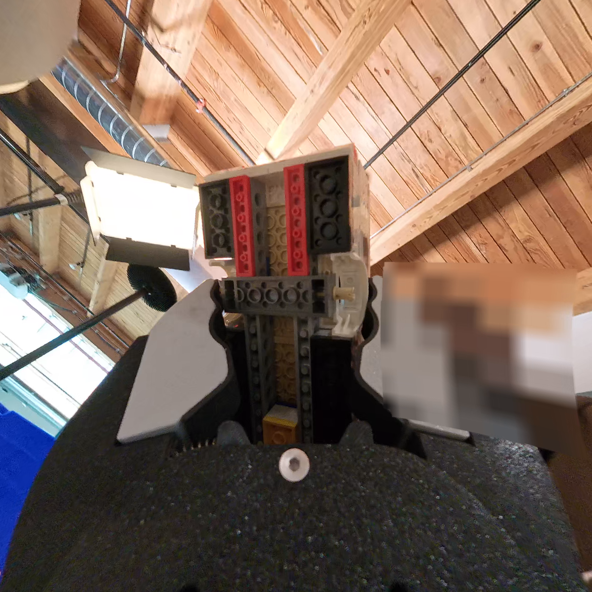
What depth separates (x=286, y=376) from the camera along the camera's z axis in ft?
0.382

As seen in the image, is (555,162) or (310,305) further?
(555,162)

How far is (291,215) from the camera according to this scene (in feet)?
0.323

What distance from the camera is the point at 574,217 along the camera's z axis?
186.0 centimetres

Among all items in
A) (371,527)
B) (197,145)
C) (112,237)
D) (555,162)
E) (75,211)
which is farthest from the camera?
(75,211)

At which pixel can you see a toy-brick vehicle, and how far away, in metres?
(275, 224), 0.109 metres

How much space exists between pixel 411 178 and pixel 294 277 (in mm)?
2475

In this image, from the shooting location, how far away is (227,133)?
1.998m

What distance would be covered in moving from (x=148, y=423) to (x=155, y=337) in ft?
0.107

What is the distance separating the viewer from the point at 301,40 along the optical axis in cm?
194.7

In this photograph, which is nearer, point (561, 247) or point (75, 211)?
point (561, 247)

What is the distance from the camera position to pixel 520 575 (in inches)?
1.47

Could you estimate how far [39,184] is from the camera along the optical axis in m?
4.020

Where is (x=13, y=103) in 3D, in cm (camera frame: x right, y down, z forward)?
(-246.6, -168.5, 217.0)

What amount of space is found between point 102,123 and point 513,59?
9.985 feet

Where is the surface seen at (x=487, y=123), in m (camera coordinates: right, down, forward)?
(1.377, -1.240, 1.788)

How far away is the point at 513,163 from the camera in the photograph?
1.566 m

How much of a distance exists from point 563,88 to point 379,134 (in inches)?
43.86
